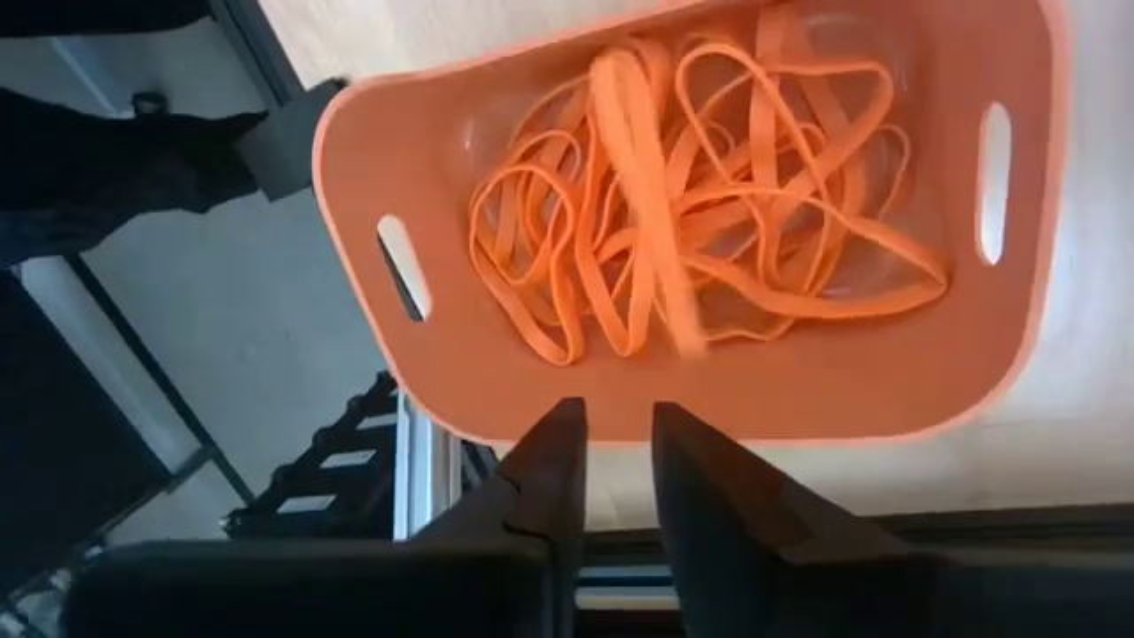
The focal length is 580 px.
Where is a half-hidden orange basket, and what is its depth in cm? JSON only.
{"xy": [711, 383], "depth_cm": 16.4}
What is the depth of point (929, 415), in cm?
12.8
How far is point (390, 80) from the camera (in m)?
0.137
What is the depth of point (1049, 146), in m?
0.096
